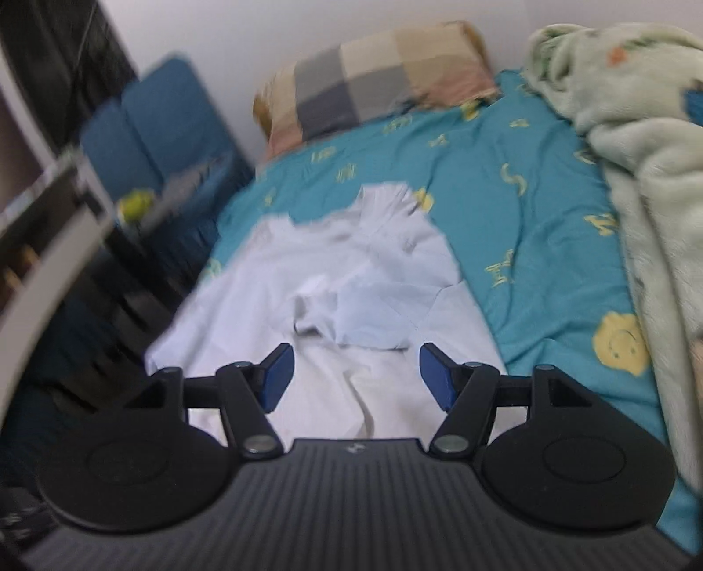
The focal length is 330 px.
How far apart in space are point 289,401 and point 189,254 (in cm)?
97.7

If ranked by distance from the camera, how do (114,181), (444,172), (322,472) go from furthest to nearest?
(114,181) → (444,172) → (322,472)

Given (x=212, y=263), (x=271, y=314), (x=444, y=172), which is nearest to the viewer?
(x=271, y=314)

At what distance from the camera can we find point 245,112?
1.179 metres

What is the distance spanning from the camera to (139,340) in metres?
1.303

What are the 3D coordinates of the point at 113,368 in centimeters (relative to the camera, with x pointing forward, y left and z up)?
(123.7, 121.0, -45.9)

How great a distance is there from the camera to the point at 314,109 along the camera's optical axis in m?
0.872

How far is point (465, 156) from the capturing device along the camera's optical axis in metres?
0.560

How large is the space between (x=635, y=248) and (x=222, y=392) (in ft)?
1.174

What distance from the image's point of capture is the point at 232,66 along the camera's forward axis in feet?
3.396

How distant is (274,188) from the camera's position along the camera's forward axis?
73.0 centimetres

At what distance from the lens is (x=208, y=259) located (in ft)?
3.688

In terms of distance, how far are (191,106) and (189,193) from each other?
0.464 meters

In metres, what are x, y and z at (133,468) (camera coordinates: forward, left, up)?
(0.042, 0.041, -0.036)

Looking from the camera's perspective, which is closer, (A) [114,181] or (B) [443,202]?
(B) [443,202]

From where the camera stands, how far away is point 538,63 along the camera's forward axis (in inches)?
22.37

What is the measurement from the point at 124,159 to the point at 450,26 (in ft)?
4.719

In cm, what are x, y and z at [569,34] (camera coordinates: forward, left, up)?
(46.8, -48.2, 55.1)

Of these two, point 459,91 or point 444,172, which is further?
point 459,91

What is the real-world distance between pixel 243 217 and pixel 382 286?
476 mm

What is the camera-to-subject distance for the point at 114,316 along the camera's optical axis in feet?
4.517

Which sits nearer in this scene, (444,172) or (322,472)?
(322,472)

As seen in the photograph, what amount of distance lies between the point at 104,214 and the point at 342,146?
65.9 centimetres
